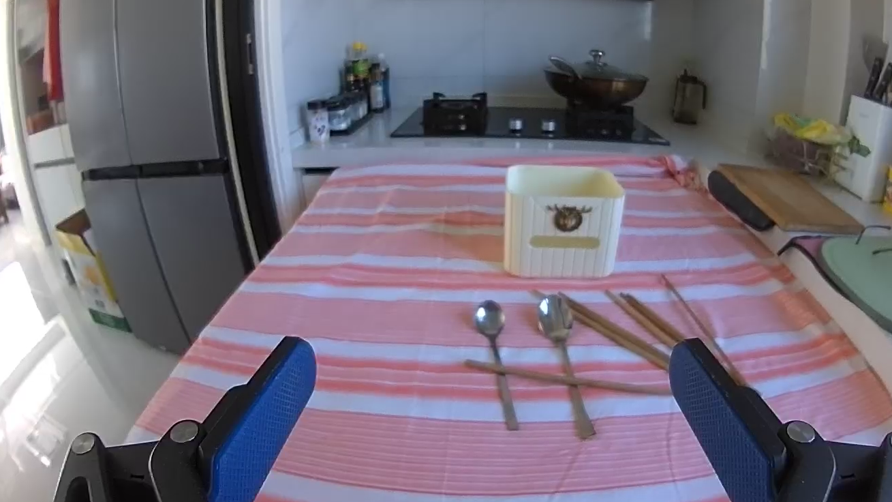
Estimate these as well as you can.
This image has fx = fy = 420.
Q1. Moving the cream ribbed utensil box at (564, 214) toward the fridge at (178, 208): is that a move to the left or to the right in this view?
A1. Left

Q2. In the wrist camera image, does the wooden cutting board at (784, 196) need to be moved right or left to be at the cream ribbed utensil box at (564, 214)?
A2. Left

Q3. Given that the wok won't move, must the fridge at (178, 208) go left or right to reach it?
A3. Right

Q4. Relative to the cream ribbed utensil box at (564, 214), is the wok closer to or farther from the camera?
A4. Farther

